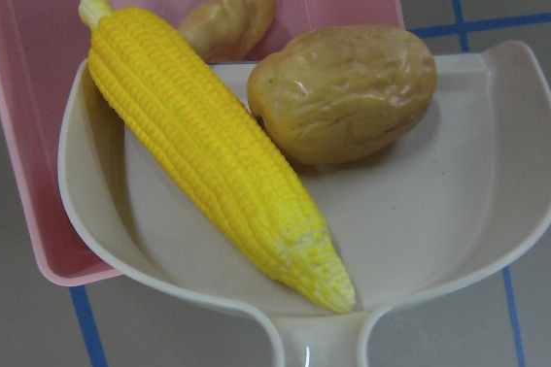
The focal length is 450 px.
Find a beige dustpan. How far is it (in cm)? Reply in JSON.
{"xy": [442, 224], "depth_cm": 20.7}
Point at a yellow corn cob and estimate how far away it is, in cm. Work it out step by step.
Position in the image: (209, 155)
Edge pixels: (179, 186), (255, 122)
Size in the image = sqrt((255 - 179)^2 + (186 - 122)^2) = 99 px
True size ≈ 4.3 cm
Depth = focal length * true size / size in the image = 450 * 4.3 / 99 = 19.5 cm
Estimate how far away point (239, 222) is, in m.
0.179
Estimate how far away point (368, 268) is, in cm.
19.5
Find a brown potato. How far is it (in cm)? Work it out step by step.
Position in the image: (345, 92)
Edge pixels: (272, 139), (419, 38)
Size in the image = sqrt((419 - 272)^2 + (139 - 38)^2) = 178 px
True size ≈ 8.4 cm
Depth = focal length * true size / size in the image = 450 * 8.4 / 178 = 21.2 cm
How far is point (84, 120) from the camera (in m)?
0.198
